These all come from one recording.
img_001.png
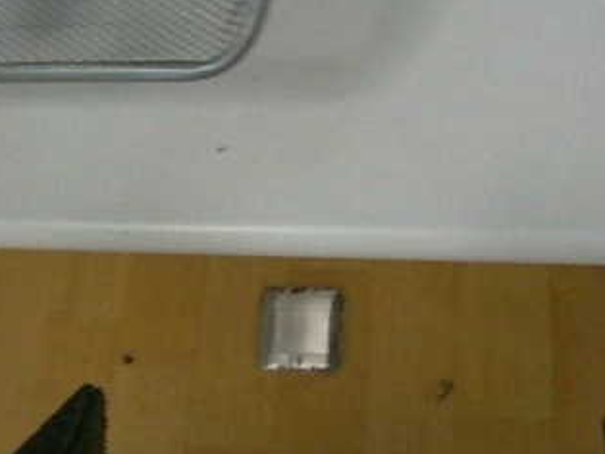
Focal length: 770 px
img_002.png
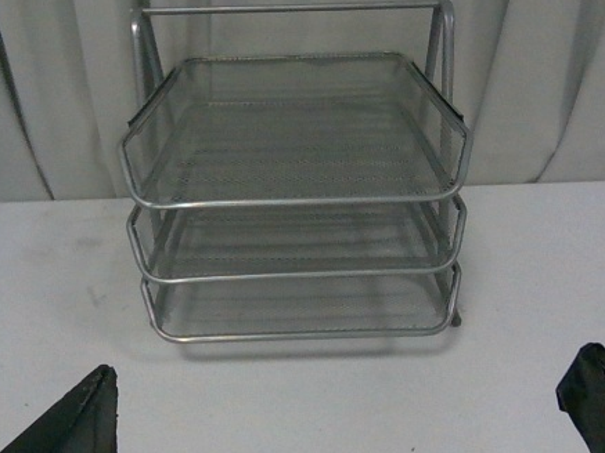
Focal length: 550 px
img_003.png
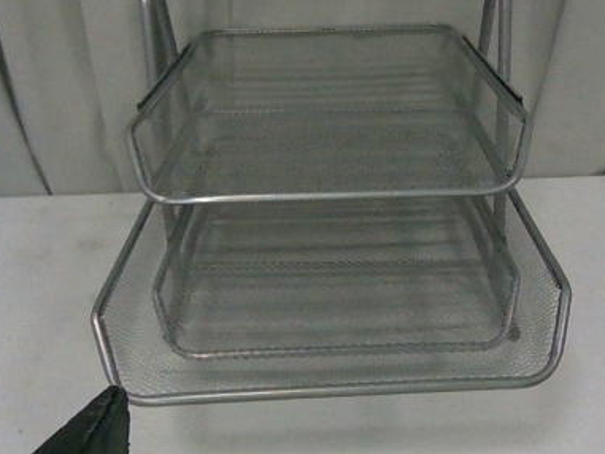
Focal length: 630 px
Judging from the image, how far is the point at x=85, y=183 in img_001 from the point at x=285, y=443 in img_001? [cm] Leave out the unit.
81.0
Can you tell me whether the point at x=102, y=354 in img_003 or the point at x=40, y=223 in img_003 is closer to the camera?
point at x=102, y=354 in img_003
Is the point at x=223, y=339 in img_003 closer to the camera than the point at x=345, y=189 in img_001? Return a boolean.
False
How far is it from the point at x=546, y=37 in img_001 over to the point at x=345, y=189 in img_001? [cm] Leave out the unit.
11.0
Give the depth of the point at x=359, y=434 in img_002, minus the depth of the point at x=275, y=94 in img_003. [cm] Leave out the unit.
-30.5
